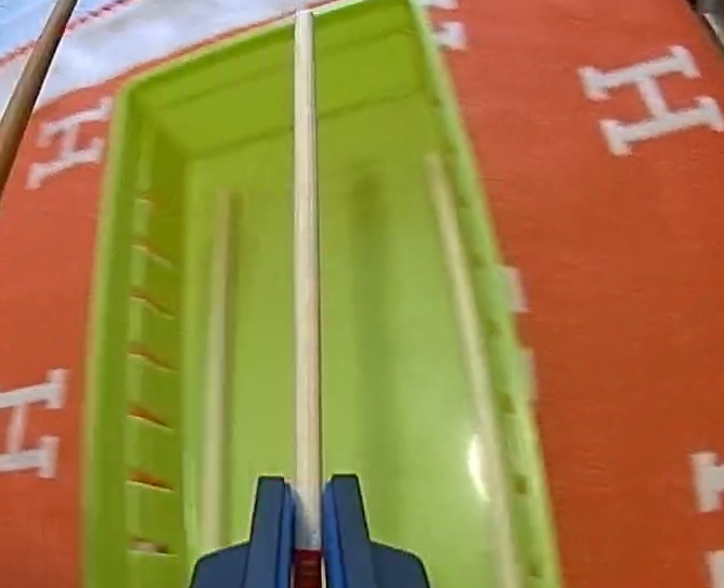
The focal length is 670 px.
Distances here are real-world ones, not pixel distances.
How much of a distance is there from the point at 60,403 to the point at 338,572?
0.184 m

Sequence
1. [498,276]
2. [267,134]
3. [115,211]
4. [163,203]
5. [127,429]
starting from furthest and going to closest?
[267,134]
[163,203]
[115,211]
[127,429]
[498,276]

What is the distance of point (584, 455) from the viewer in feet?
0.581

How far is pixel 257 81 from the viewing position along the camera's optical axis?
0.793 ft

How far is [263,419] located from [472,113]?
0.444 ft

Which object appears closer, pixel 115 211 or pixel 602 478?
pixel 602 478

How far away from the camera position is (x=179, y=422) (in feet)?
0.686

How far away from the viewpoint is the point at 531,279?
20.5 centimetres

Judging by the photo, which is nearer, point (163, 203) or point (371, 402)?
point (371, 402)

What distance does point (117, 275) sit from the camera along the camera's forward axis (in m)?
0.201

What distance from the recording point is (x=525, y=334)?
19.8 centimetres

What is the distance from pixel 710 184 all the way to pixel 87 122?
28.3cm

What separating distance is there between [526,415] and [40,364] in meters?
0.200

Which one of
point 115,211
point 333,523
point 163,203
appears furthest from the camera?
point 163,203

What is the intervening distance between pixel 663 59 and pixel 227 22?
20.8 cm

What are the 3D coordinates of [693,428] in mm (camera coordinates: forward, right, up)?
(170, 95, -37)

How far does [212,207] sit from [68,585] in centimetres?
15.3

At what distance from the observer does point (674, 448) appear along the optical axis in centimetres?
16.9

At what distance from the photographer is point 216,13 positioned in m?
0.319

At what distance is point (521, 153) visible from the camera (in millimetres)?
228

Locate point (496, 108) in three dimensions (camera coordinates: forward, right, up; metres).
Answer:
(0.239, 0.051, 0.069)

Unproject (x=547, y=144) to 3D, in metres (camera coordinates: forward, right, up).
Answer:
(0.226, 0.067, 0.053)

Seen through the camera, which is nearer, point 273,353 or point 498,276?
point 498,276
